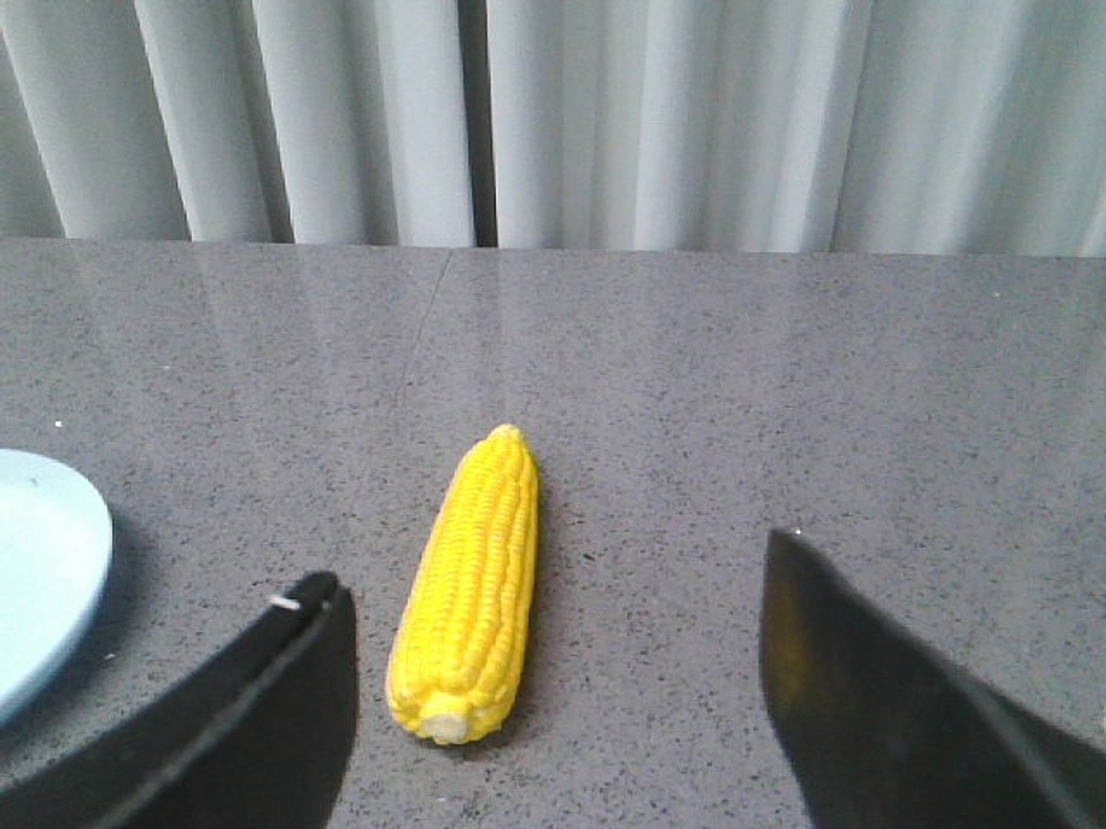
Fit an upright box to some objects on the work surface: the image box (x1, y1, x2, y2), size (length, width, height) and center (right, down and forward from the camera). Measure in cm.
yellow corn cob: [385, 425, 537, 744], [16.2, 4.6, 4.8], [-3.0, 6.8, 37.3] cm

